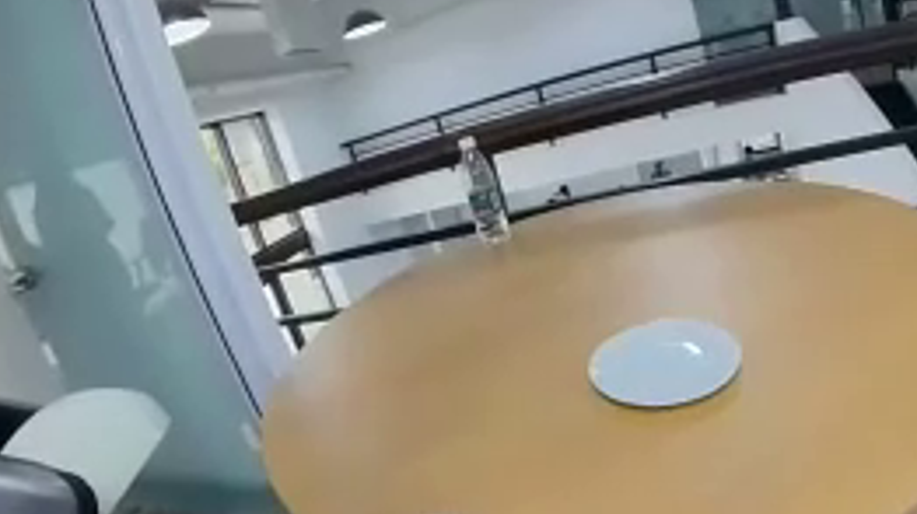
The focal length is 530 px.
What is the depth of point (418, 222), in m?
6.133
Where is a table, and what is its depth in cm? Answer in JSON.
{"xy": [715, 466], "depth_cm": 36.9}
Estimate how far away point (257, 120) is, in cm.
649.1
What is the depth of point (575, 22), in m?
6.281
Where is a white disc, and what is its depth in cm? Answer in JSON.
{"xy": [663, 368], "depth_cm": 50.3}
